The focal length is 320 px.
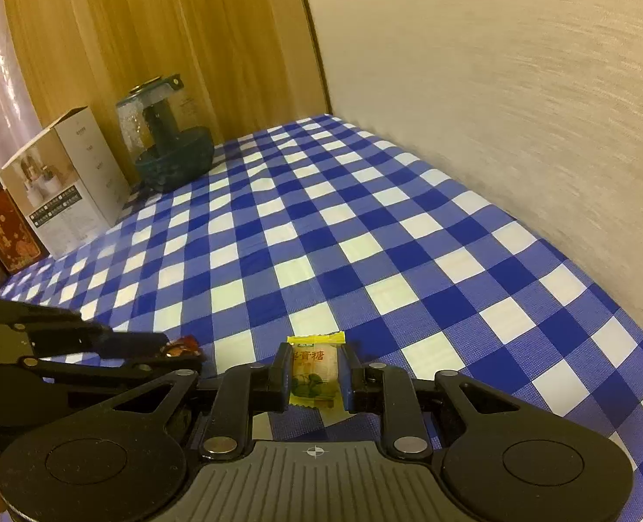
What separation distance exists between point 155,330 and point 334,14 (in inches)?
18.90

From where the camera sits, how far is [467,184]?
296mm

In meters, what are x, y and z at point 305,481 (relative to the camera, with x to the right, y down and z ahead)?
(-0.003, 0.038, 0.046)

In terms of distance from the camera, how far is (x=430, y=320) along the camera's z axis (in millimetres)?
189

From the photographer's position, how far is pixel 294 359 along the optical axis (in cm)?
13.1

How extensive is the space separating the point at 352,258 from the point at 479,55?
202 millimetres

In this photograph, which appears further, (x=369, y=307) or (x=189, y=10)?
(x=189, y=10)

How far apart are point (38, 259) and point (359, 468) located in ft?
2.02

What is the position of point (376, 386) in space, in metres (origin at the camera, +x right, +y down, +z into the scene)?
(0.017, 0.038, 0.091)

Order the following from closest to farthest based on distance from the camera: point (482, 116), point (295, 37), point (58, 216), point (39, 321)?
point (39, 321)
point (482, 116)
point (58, 216)
point (295, 37)

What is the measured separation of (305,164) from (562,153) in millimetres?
299

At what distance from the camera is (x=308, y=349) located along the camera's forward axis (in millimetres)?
134

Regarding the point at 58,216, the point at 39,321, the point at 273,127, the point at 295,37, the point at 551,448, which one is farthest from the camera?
the point at 273,127

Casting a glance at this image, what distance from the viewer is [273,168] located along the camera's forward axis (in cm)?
41.2

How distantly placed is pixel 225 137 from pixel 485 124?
0.44 metres

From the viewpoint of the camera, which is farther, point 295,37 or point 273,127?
point 273,127

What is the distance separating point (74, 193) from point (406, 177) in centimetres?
43.5

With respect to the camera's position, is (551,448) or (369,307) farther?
(369,307)

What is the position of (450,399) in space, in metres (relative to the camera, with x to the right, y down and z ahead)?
(0.033, 0.034, 0.071)

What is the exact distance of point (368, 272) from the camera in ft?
0.76

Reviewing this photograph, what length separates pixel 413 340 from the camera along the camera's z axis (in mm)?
181

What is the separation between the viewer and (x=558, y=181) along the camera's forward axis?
0.603ft

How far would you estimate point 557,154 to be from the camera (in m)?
0.18
